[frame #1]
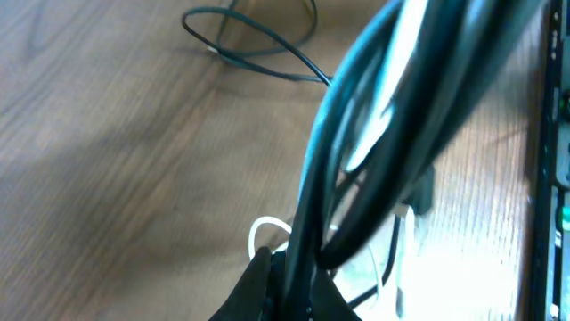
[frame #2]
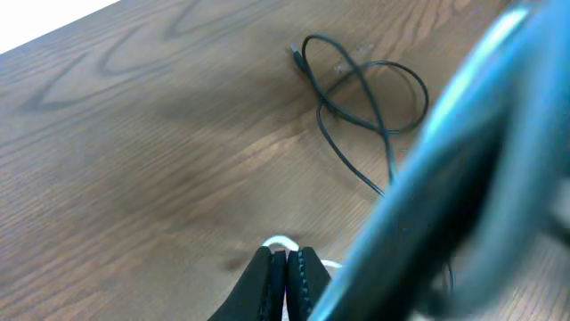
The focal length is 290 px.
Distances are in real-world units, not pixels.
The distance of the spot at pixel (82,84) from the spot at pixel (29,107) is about sixty-six millimetres.
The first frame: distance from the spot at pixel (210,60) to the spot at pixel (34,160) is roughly two hundred twenty-nine millimetres
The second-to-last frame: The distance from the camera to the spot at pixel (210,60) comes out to three hundred sixty-eight millimetres.
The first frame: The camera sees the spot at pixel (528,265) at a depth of two hundred ninety-four millimetres.
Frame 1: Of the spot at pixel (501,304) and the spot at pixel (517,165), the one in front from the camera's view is the spot at pixel (501,304).
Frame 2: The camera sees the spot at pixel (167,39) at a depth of four hundred sixteen millimetres.
